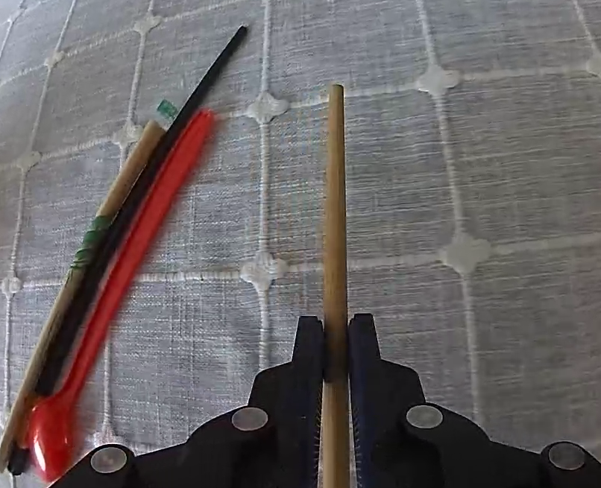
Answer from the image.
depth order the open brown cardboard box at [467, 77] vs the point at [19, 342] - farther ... not found
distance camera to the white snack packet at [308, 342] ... not in view
